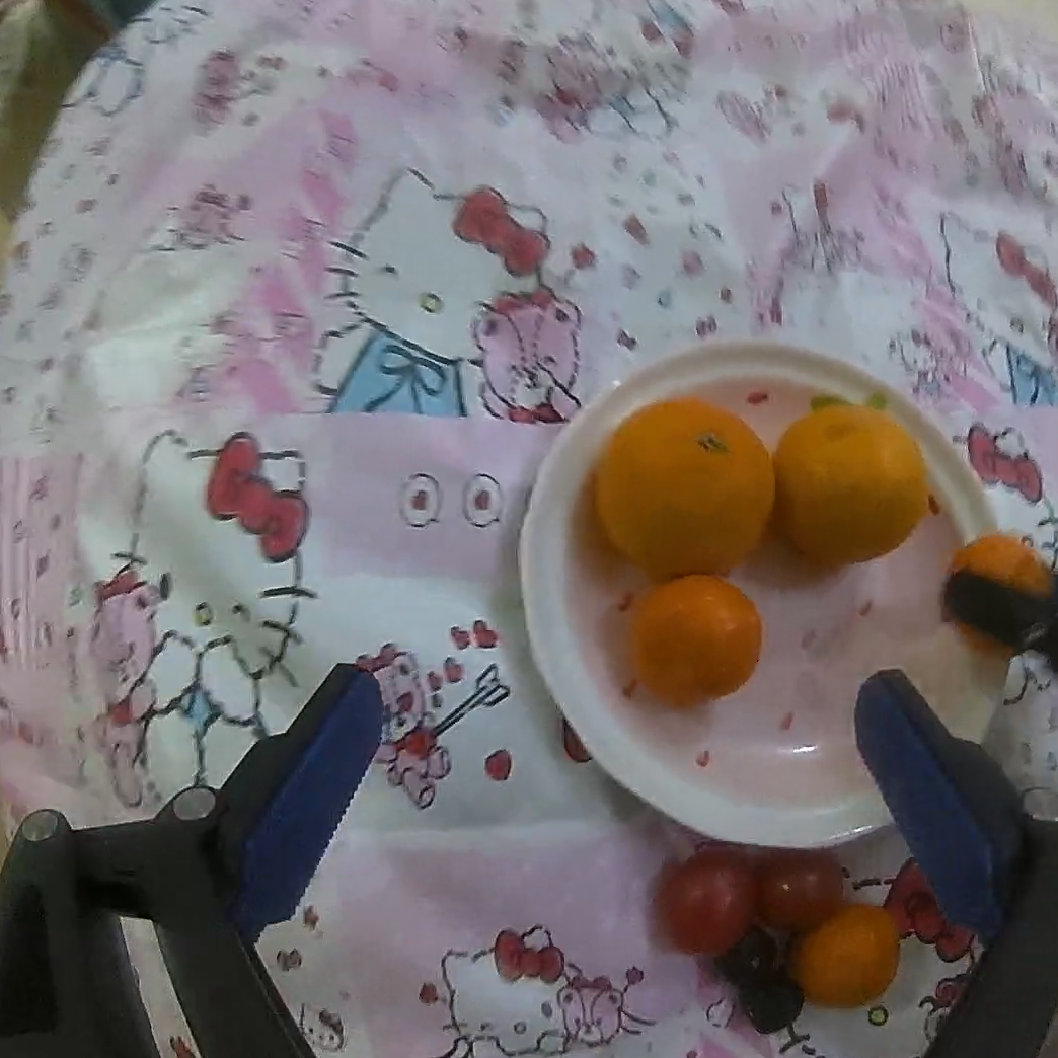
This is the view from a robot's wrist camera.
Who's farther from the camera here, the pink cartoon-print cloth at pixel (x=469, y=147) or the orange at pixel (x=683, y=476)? The pink cartoon-print cloth.
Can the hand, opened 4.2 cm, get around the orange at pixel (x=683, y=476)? No.
